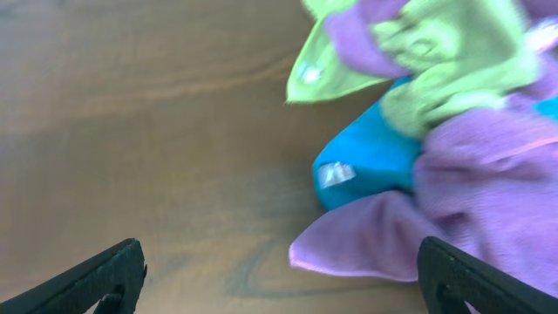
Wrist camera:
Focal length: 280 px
how far till the fingertips are even with the purple cloth at (483, 201)
(in cm) Tell me briefly.
About 8.1 cm.
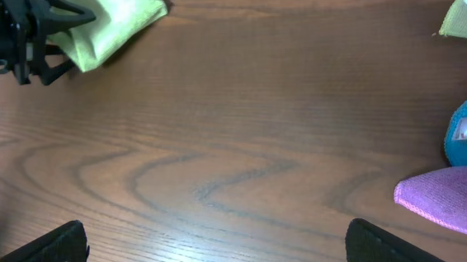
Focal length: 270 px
how far till the fingertips are even with the purple cloth at (437, 194)
(in cm) Tell me briefly.
About 11.1 cm.
